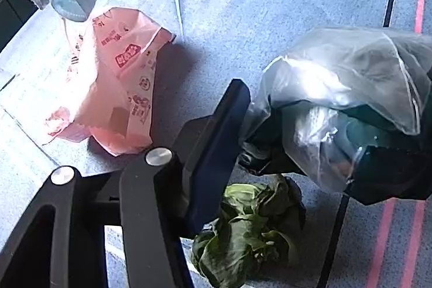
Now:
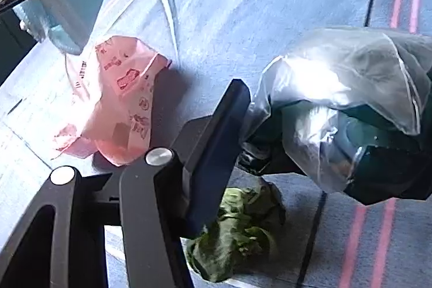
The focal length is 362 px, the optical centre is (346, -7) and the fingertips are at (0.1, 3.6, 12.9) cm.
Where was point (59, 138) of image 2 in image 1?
[51, 122]
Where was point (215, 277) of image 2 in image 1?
[226, 284]
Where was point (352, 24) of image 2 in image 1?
[374, 4]
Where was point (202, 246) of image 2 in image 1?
[211, 250]
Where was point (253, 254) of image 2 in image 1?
[269, 260]
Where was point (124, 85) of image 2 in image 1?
[123, 63]
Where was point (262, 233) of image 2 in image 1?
[280, 238]
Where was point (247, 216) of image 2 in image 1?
[263, 218]
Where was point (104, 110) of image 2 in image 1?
[100, 91]
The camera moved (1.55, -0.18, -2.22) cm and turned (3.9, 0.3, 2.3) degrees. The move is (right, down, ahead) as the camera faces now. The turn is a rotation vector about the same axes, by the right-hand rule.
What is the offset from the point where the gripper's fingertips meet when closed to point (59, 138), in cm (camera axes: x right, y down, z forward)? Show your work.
In image 1: (51, 122)
Lens distortion: too large to triangulate
Estimated depth ≈ 16.0 cm
Right of the camera ≈ -18.2 cm
Down from the camera ≈ 9.2 cm
Offset = (right, down, depth) - fingertips = (-18.2, 9.2, 16.0) - (0.1, 3.6, 12.9) = (-18.3, 5.6, 3.1) cm
Between the fingers? no
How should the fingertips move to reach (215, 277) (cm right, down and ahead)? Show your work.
In image 1: (226, 284)
Lens distortion: large, but it has little effect on this depth
Without the rotation = (226, 284) rotated by (-3.9, -0.3, -2.3) degrees = (230, 333)
Disparity in y = 333 - 277 = 56 px
Pixels from centre = 333 - (-7) = 340 px
Depth = (focal length × move down - pixels from centre × move ahead) / disparity = (362 × (-0.18) - 340 × (-2.22)) / 56 = (-65.16 - (-754.8)) / 56 = 689.64 / 56 = 12.3 cm
Right of the camera ≈ -6.3 cm
Down from the camera ≈ 13.5 cm
Offset = (right, down, depth) - fingertips = (-6.3, 13.5, 12.3) - (0.1, 3.6, 12.9) = (-6.4, 9.9, -0.6) cm
Between the fingers? no
